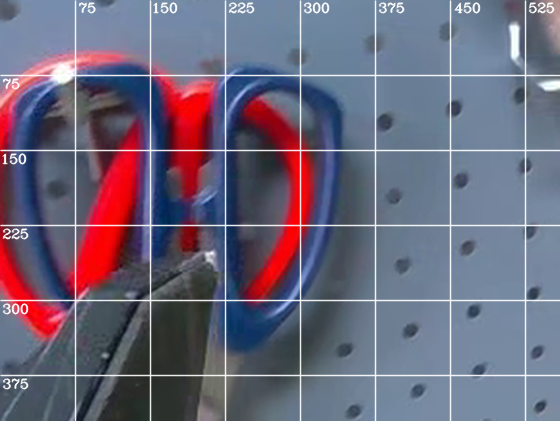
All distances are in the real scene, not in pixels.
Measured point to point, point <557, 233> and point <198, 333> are 21 centimeters apart.
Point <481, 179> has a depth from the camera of 26 centimeters.
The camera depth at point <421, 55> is 24 centimeters.
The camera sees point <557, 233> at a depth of 27 centimeters.
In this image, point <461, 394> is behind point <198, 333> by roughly 18 centimeters.
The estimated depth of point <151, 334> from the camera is 8 centimeters.
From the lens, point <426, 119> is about 25 centimeters away.
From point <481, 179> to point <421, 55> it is 5 centimeters.
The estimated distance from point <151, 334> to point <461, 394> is 23 centimeters.
